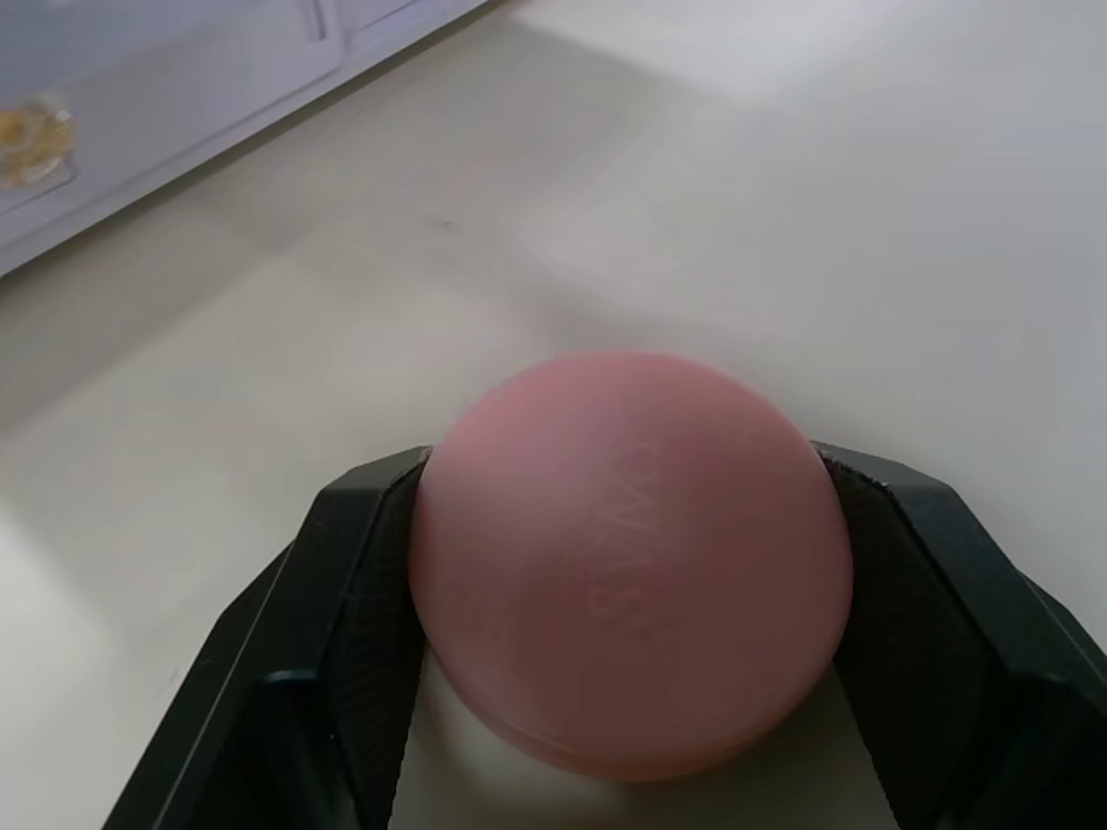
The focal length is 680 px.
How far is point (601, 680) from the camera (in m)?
0.069
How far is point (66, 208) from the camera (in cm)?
12.8
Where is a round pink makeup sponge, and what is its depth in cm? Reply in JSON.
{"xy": [632, 574], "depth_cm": 7.4}
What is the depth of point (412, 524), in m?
0.081
